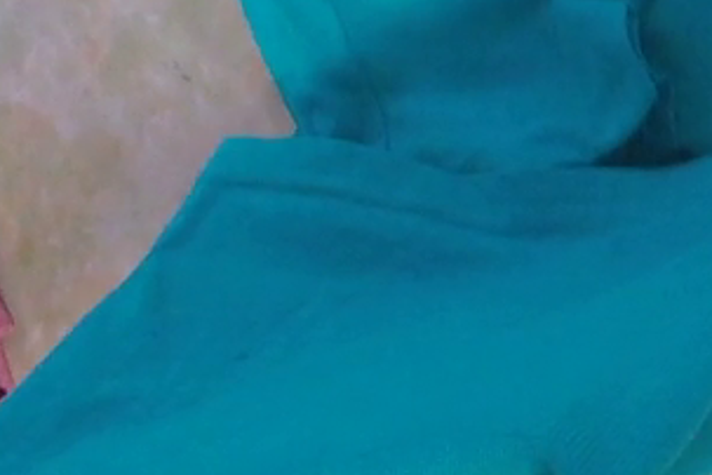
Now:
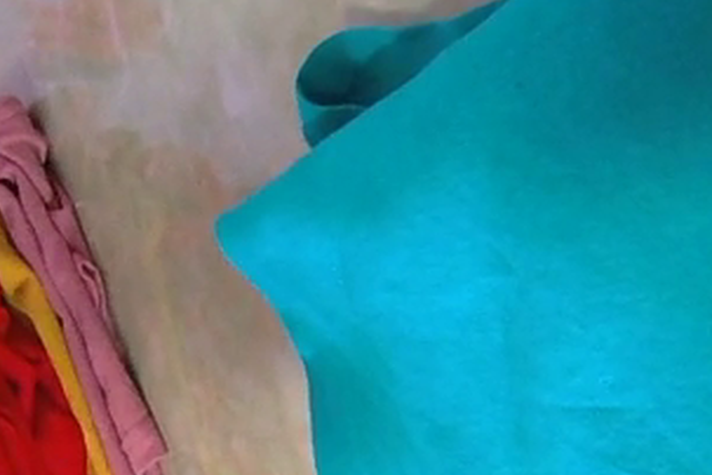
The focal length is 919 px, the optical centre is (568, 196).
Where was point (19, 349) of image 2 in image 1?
out of view
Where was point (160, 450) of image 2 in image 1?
[7, 323]
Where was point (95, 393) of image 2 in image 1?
out of view
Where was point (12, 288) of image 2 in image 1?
out of view
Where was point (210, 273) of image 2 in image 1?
[78, 125]
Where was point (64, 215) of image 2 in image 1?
out of view
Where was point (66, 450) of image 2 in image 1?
out of view
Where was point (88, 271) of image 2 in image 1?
out of view
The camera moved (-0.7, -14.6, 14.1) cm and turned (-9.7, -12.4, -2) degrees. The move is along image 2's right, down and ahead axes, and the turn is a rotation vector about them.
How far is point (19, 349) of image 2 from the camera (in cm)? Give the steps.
In image 1: out of view, so can't triangulate
Depth by eye ≈ 42.4 cm
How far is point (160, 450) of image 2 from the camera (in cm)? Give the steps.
In image 1: (7, 323)
Lens distortion: too large to triangulate
Depth by eye ≈ 42.2 cm
